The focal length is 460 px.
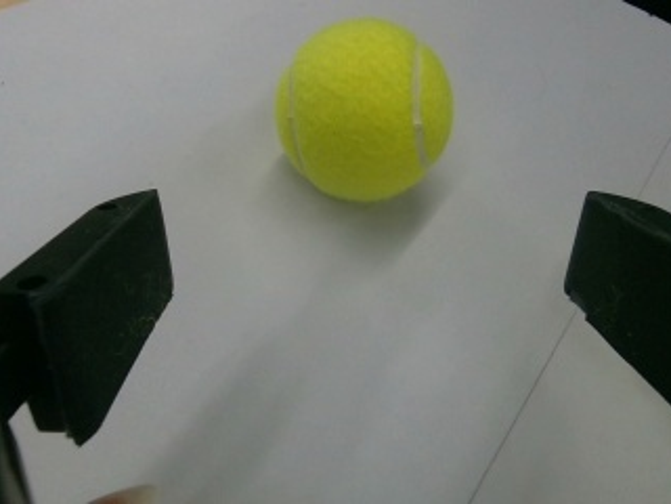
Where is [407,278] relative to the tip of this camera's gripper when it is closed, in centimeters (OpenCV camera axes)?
(2.2, 1.5, 6.9)

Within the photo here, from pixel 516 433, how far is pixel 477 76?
192mm

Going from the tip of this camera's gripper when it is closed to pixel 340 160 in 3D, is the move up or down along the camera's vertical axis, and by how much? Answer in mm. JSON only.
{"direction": "up", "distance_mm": 26}

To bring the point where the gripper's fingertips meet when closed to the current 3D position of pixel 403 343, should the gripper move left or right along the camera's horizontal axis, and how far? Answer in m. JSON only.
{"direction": "right", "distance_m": 0.019}

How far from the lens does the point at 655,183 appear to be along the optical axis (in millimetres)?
228

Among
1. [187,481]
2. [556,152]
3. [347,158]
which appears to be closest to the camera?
[187,481]

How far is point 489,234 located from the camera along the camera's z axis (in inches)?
7.67

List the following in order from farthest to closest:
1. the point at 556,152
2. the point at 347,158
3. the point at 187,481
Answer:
the point at 556,152 → the point at 347,158 → the point at 187,481

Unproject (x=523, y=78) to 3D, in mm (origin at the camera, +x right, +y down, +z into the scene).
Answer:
(109, -100, 261)

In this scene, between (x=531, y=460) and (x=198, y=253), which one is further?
(x=198, y=253)

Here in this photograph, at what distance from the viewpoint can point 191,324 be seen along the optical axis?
0.15m

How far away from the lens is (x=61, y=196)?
175 millimetres

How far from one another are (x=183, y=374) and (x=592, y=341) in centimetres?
15.1

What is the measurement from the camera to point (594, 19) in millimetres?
311

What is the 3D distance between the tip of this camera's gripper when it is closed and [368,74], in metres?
0.06

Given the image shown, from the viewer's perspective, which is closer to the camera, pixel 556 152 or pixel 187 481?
pixel 187 481

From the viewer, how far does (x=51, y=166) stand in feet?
0.60

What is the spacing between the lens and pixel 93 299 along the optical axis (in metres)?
0.07

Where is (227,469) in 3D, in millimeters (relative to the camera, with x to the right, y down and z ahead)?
(-32, 64, 133)

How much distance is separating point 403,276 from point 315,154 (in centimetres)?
5.8

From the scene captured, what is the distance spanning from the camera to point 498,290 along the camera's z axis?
0.18 meters

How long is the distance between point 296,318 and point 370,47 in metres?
0.09

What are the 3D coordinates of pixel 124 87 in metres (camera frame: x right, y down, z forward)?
(-0.098, -0.077, 0.212)

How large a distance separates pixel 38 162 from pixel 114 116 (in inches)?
1.46

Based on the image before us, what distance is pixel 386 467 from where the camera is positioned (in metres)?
0.14
